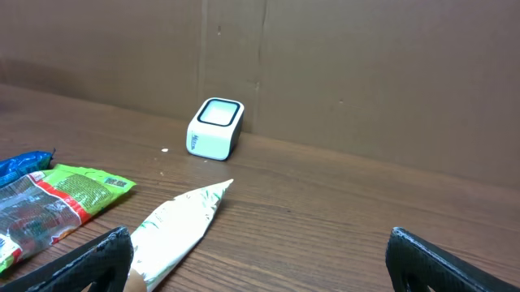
(1) Should an alarm that triggers when the white tube is right of the gripper in the camera view stay silent?
Solution: Yes
(2) Does nudging the green packet seen at <51, 201> on its left side, as the camera sees it, move it closer or farther, relative to the white tube?
Solution: Closer
(3) Which way should the gripper move sideways to back away from the green packet seen at <51, 201>, right or left, from the camera's view?
Solution: Right
